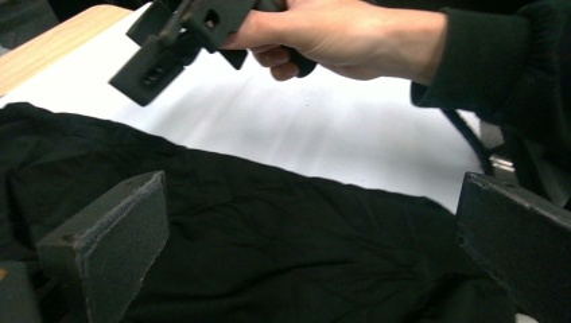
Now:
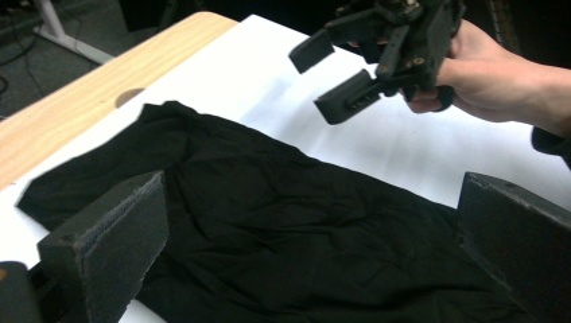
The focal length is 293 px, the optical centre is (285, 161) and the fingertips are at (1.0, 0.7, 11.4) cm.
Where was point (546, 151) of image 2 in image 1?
[420, 104]
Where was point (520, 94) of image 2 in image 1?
[363, 44]
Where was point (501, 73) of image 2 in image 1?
[330, 22]
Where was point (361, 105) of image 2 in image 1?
[156, 79]
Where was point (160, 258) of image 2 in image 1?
out of view
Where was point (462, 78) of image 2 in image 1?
[282, 33]
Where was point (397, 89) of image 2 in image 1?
[196, 55]
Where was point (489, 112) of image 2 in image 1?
[351, 69]
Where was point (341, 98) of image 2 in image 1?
[133, 76]
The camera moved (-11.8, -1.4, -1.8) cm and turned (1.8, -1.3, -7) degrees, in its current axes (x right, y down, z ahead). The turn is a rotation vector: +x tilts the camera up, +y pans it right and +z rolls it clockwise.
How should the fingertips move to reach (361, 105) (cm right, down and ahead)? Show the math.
In image 1: (156, 79)
Lens distortion: small
Without the rotation = (156, 79) rotated by (-1.8, 1.3, 7) degrees = (175, 75)
Disparity in x = 175 - 361 = -186 px
Pixels from centre = 175 - 285 = -110 px
Depth = (focal length · move right - pixels from centre · move ahead) / disparity = (293 · (-11.8) - (-110) · (-1.8)) / (-186) = (-3457.4 - 198) / (-186) = -3655.4 / (-186) = 19.7 cm
Right of the camera = (x - centre x) · depth / focal length = (361 - 285) · 19.7 / 293 = 5.1 cm
Down from the camera = (y - centre y) · depth / focal length = (105 - 161) · 19.7 / 293 = -3.8 cm
From the fingertips = (right, down, depth) - fingertips = (5.1, -3.8, 19.7) - (1.0, 0.7, 11.4) = (4.1, -4.5, 8.3) cm
Is that point where the fingertips would close? no
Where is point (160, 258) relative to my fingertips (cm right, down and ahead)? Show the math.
In image 1: out of view, so can't triangulate
Depth by eye ≈ 21.1 cm
Right of the camera = (x - centre x) · depth / focal length = (160 - 285) · 21.1 / 293 = -9.0 cm
Down from the camera = (y - centre y) · depth / focal length = (258 - 161) · 21.1 / 293 = 7.0 cm
From the fingertips = (right, down, depth) - fingertips = (-9.0, 7.0, 21.1) - (1.0, 0.7, 11.4) = (-10.0, 6.3, 9.7) cm
Is that point where the fingertips would close? no
